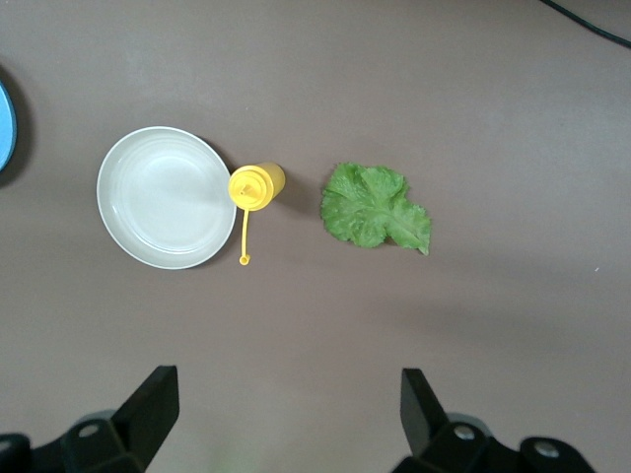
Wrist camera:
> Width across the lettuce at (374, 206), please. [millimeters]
145 mm
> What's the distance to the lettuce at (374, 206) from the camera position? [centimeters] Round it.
52 cm
